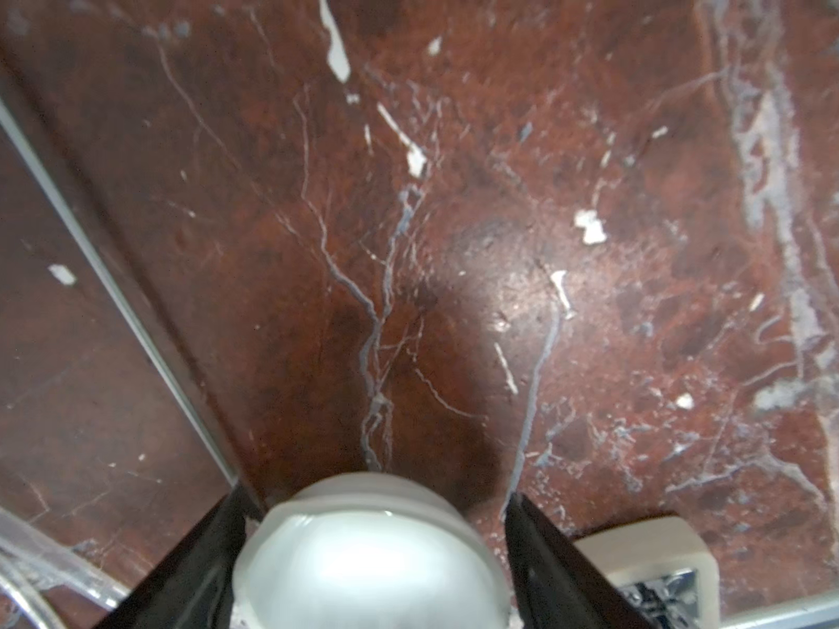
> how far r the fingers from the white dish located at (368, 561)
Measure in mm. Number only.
15
